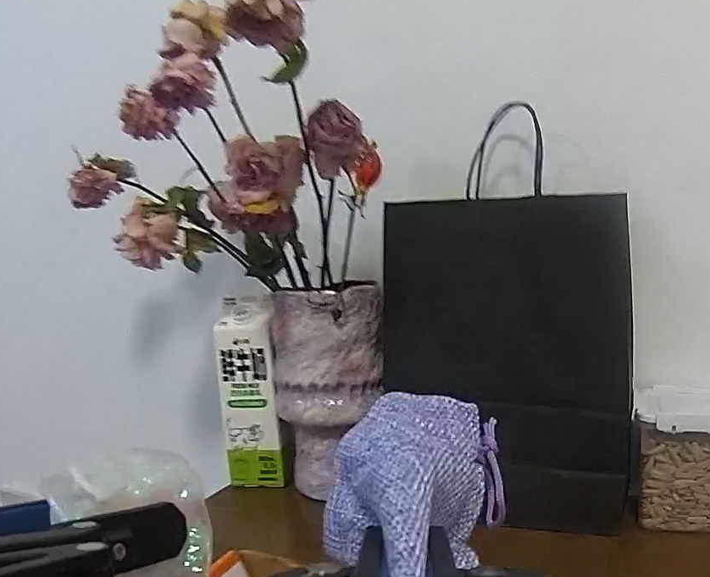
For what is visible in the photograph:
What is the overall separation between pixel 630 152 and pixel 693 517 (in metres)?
0.386

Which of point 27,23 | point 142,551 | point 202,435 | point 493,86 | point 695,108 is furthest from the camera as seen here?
point 27,23

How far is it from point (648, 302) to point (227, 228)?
0.446 meters

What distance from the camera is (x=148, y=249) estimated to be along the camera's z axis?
2.082ft

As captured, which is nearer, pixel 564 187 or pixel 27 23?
pixel 564 187

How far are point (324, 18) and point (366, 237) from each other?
0.299 meters

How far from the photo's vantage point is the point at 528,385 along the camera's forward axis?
0.583 meters

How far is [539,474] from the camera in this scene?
0.577 m

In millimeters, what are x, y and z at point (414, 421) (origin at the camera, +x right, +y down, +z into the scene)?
(14, 32, 147)

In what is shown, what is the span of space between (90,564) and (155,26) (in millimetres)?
942

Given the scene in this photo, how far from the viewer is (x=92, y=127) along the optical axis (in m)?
0.968

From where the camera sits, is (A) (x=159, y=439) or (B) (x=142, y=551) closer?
(B) (x=142, y=551)

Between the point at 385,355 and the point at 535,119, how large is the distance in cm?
29.5

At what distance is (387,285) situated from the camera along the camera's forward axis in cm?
64.8

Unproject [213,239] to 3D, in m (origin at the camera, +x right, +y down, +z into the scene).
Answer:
(-0.156, -0.057, 0.686)

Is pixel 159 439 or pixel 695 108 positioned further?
pixel 159 439

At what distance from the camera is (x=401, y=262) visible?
641mm

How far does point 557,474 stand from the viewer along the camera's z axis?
1.865ft

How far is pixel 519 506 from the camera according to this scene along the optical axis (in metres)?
0.586

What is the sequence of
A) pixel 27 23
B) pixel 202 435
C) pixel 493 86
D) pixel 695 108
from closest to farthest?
pixel 695 108, pixel 493 86, pixel 202 435, pixel 27 23

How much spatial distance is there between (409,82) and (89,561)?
689 mm

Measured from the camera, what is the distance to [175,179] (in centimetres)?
89.4

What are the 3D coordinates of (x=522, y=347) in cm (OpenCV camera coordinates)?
(15.9, 5.5, 58.6)
